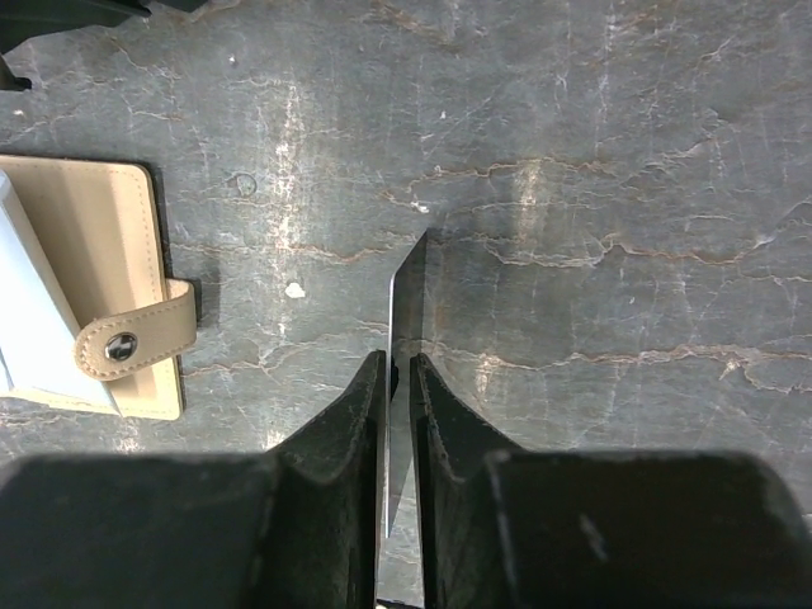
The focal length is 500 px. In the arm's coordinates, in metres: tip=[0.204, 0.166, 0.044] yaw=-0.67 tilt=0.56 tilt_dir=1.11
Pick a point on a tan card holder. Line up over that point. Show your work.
Tan card holder: at (91, 209)
Spot straight below the gripper: (406, 334)
Offset right in the image ≈ -0.116 m
Offset up in the image ≈ 0.041 m
Image right, in the arm's axes = (cos(yaw), sin(yaw)) = (cos(-0.67), sin(-0.67)) = (0.784, -0.621)
Image up, in the arm's axes = (-sin(yaw), cos(yaw)) = (0.621, 0.784)
Move = offset right × image right + offset up × image up = -0.116 × (0.784, -0.621) + 0.041 × (0.621, 0.784) = (-0.065, 0.104) m
Target = tip + move = (0.204, 0.166) + (-0.065, 0.104) = (0.139, 0.270) m
Length of the move = √((-0.065)² + 0.104²) = 0.123 m
Already lined up (within 0.02 m)? 0.123 ≥ 0.02, so no
